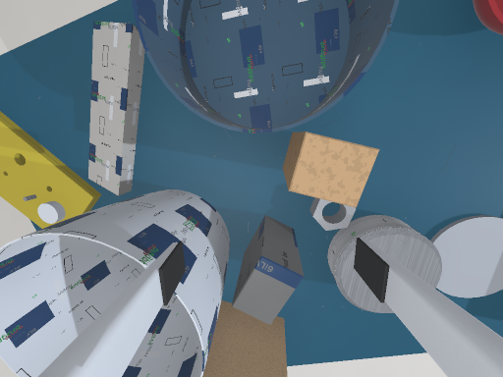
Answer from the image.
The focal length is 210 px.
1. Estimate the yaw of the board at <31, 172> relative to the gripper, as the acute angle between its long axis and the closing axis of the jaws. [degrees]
44 degrees.
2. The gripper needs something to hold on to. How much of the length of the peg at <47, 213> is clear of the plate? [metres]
0.008 m.
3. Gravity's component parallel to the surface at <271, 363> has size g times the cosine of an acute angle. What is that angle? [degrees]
0 degrees.
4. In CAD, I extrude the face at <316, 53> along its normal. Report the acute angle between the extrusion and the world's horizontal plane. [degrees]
90 degrees.
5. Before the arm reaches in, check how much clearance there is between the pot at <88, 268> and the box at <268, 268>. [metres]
0.008 m.
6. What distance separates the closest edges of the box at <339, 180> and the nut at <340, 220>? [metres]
0.013 m.
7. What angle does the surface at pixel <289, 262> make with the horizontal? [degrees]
90 degrees.
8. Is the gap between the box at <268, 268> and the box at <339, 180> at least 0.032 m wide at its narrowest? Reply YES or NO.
YES.
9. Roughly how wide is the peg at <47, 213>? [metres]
0.022 m.
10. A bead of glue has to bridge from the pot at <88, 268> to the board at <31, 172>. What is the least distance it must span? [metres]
0.035 m.
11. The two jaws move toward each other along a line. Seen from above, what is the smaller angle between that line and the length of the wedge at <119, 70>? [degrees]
74 degrees.
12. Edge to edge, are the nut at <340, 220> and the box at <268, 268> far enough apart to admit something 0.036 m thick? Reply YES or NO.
NO.
